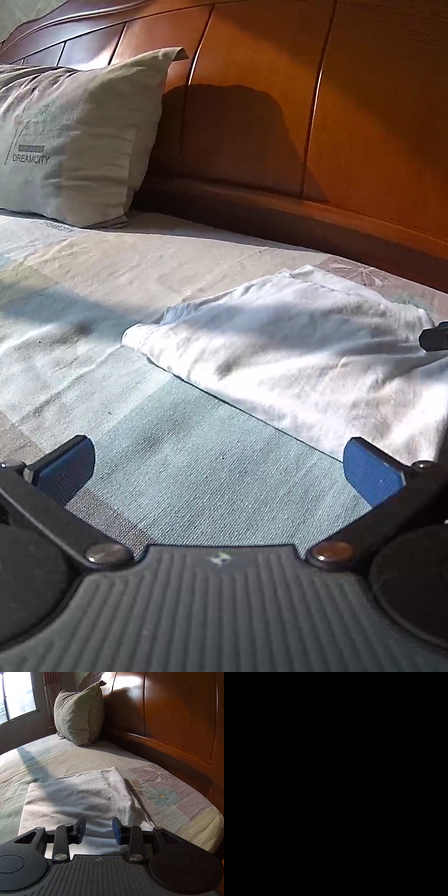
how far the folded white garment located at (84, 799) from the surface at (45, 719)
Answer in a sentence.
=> In the real scene, the folded white garment located at (84, 799) and the surface at (45, 719) are separated by 2.488 meters, point to point.
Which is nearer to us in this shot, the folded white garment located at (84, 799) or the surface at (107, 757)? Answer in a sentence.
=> The nearer to the camera, of the folded white garment located at (84, 799) and the surface at (107, 757), is the folded white garment located at (84, 799).
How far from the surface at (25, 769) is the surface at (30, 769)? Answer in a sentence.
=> Between the surface at (30, 769) and the surface at (25, 769), the distance is 0.039 meters.
